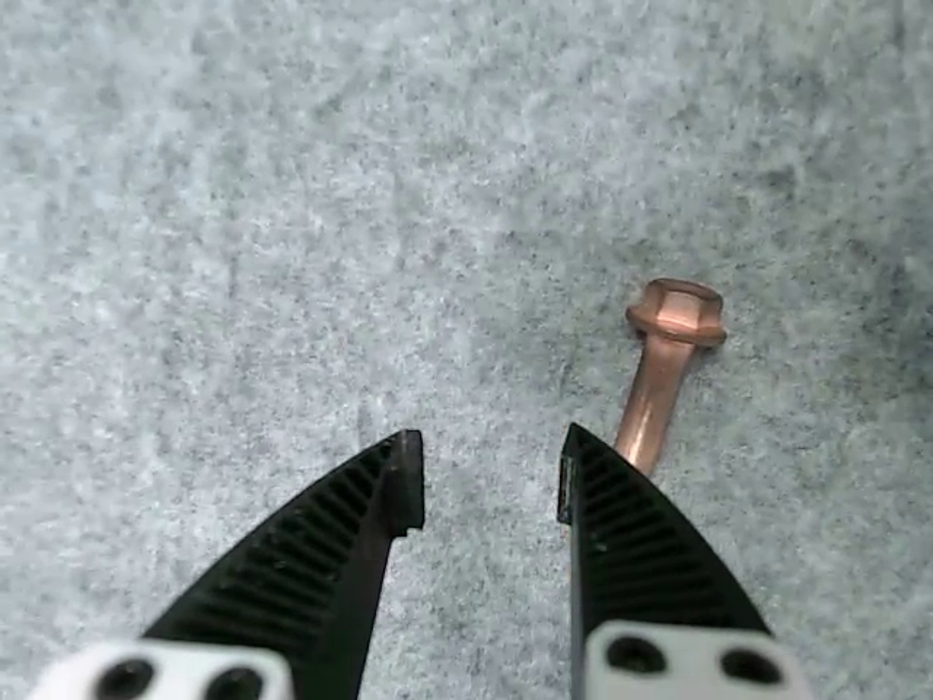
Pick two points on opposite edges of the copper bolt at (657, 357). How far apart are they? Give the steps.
Actual span ~ 3.6 cm
Opposite edges: (618, 428), (698, 284)
Span in the image = sqrt((698 - 618)**2 + (428 - 284)**2) = 165 px
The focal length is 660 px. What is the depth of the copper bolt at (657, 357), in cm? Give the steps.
Depth = focal length * actual span / span in the image = 660 * 3.6 / 165 = 14.4 cm
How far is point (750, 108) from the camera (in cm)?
13.5
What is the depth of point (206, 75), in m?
0.134
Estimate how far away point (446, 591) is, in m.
0.165
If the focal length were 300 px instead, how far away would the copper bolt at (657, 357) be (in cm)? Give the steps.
Depth = focal length * actual span / span in the image = 300 * 3.6 / 165 = 6.5 cm
